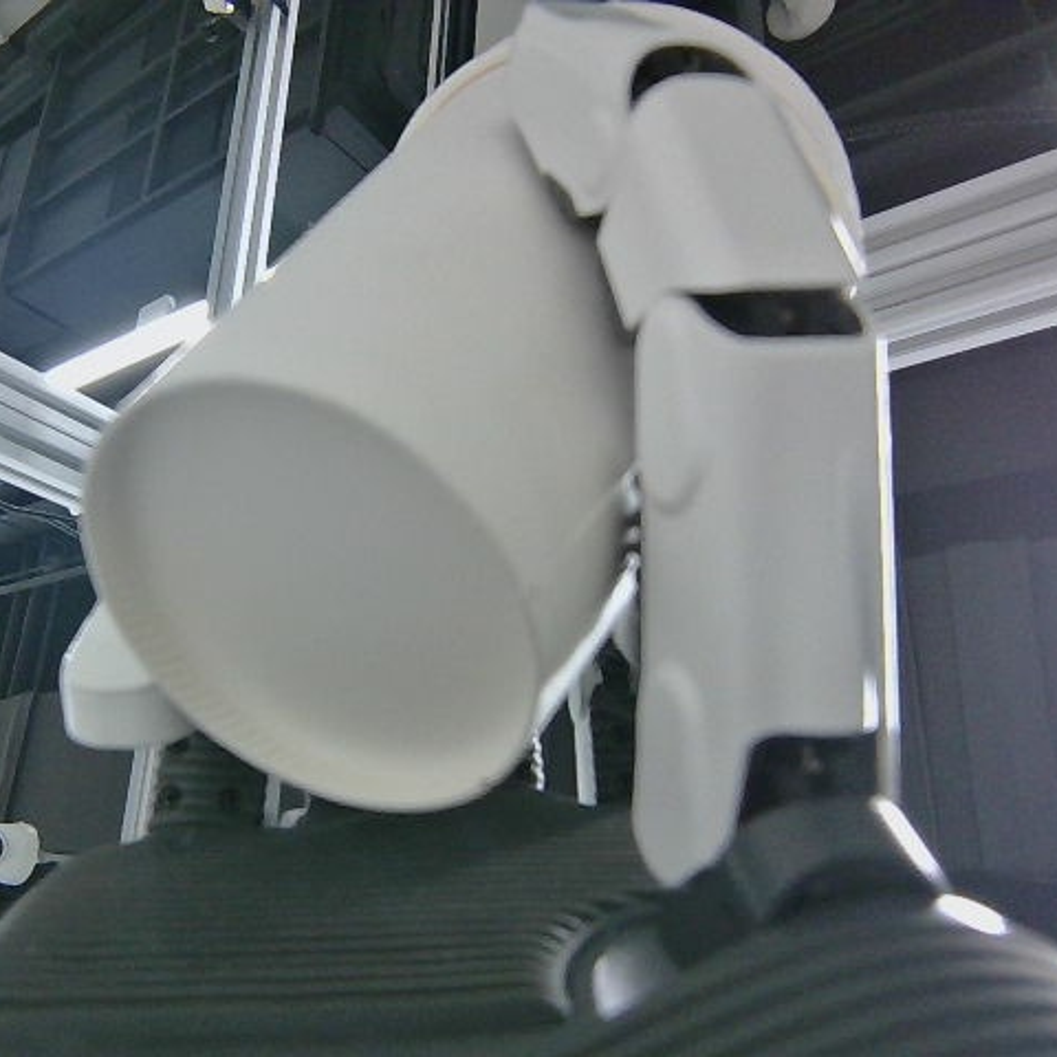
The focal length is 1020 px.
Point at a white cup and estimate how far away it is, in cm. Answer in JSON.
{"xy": [353, 511], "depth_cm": 10.0}
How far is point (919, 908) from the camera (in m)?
0.080
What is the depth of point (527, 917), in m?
0.097
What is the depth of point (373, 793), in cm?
11.8
